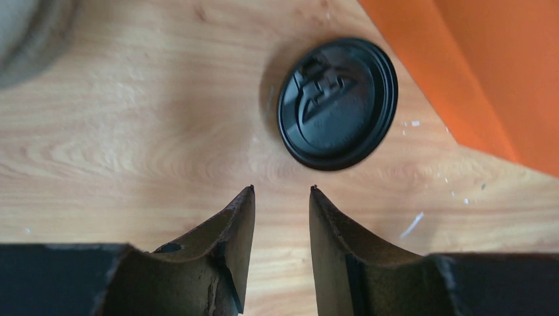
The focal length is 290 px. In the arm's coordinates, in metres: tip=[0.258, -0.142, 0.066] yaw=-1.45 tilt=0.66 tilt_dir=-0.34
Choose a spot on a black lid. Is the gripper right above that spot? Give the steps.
Black lid: pixel (338, 95)
Spot straight below the gripper: (254, 161)
Error right in the picture ≈ 0.060 m
Error up in the picture ≈ 0.046 m
Picture right, in the arm's axes = (cos(yaw), sin(yaw)) = (cos(-1.45), sin(-1.45)) = (0.121, -0.993)
Picture up, in the arm's axes = (-sin(yaw), cos(yaw)) = (0.993, 0.121)
Move = error right × picture right + error up × picture up = 0.060 × (0.121, -0.993) + 0.046 × (0.993, 0.121) = (0.053, -0.054) m
New position = tip + move = (0.258, -0.142) + (0.053, -0.054) = (0.311, -0.196) m
Length of the move = √(0.053² + (-0.054)²) = 0.076 m
Lined up (within 0.02 m)? 0.076 ≥ 0.02, so no
